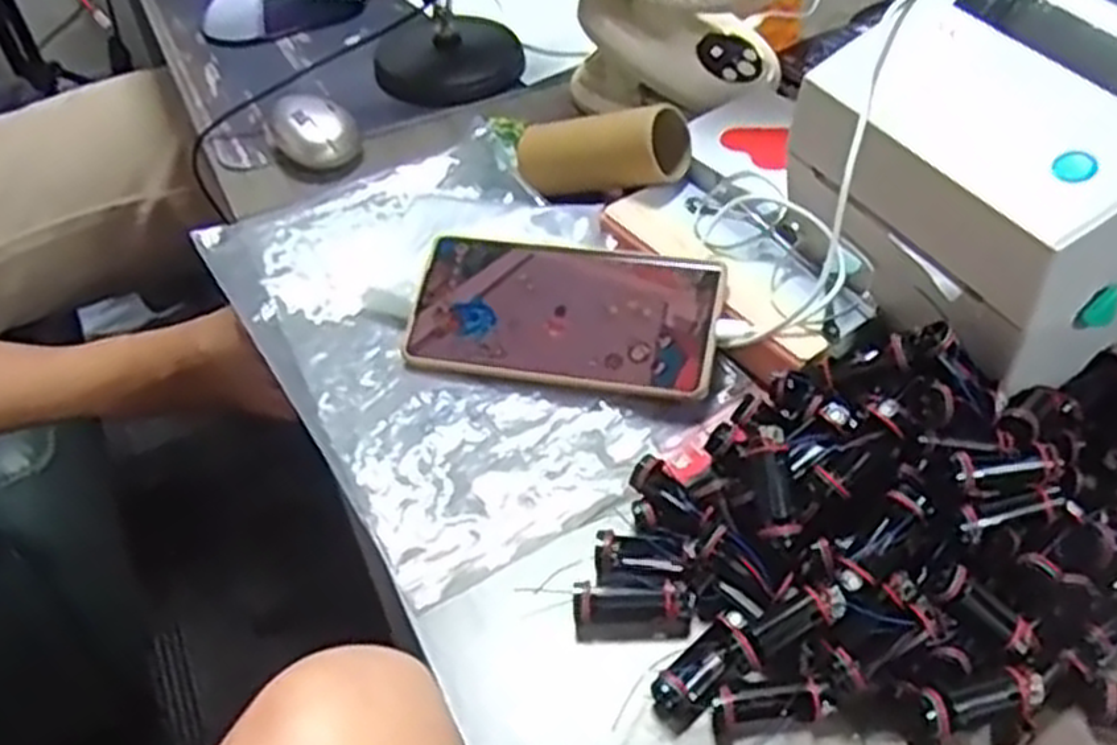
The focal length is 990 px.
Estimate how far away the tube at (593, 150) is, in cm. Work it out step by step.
Edges: (517, 165), (690, 139)
Physical span across the line of sight ≈ 10.3 cm
Apparent span = √((690 - 517)² + (165 - 139)²) = 175 px
Depth = focal length × physical span / apparent span = 990 × 10.3 / 175 = 58.3 cm
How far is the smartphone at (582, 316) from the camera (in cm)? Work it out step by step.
Edges: (415, 300), (715, 333)
Physical span across the line of sight ≈ 15.6 cm
Apparent span = √((715 - 415)² + (333 - 300)²) = 302 px
Depth = focal length × physical span / apparent span = 990 × 15.6 / 302 = 51.1 cm
